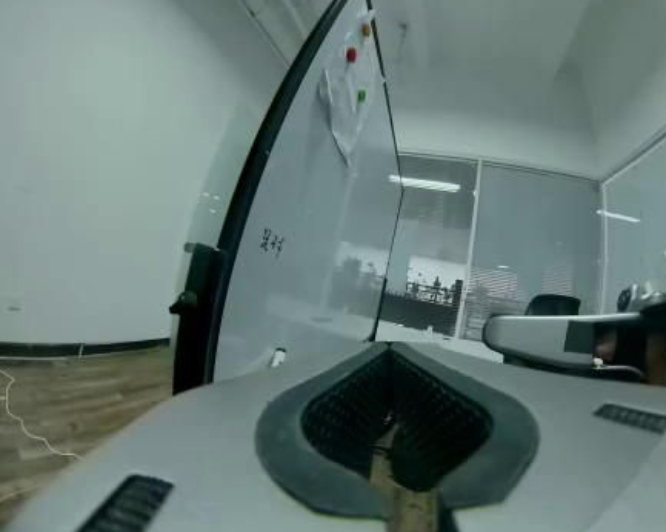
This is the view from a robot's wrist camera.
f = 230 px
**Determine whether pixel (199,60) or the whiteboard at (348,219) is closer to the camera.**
The whiteboard at (348,219).

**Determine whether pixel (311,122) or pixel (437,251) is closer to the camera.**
Pixel (311,122).

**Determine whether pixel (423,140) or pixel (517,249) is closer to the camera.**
Pixel (517,249).

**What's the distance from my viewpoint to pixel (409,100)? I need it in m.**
1.90 meters.

